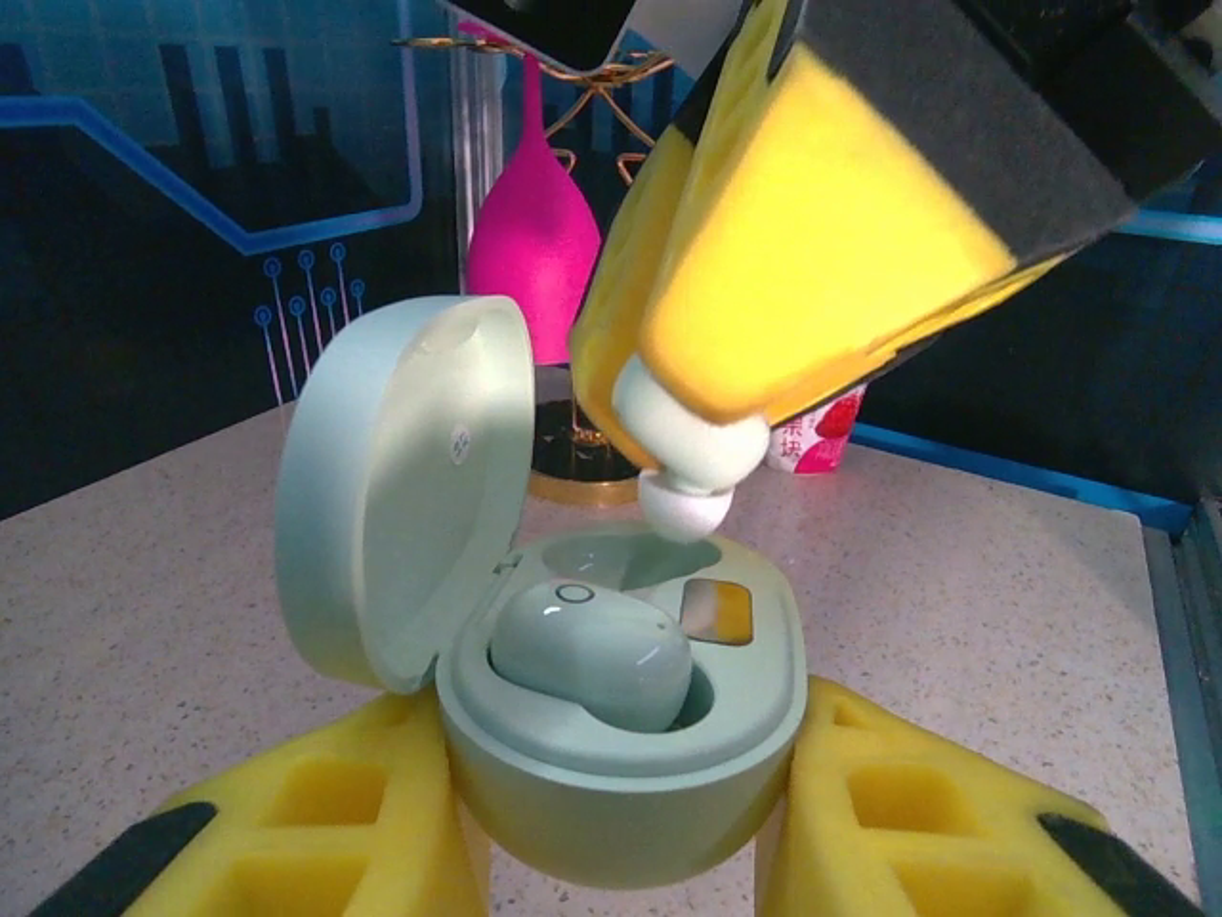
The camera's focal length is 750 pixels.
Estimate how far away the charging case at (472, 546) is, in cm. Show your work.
True span ≈ 6.7 cm
Opposite edges: (309, 380), (754, 831)
Span in pixels = √((754 - 309)² + (831 - 380)²) = 634 px
Distance = focal length · true span / span in pixels = 750 · 6.7 / 634 = 7.9 cm
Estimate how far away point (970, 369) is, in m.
0.657
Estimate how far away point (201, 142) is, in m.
0.569
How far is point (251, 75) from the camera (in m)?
0.589
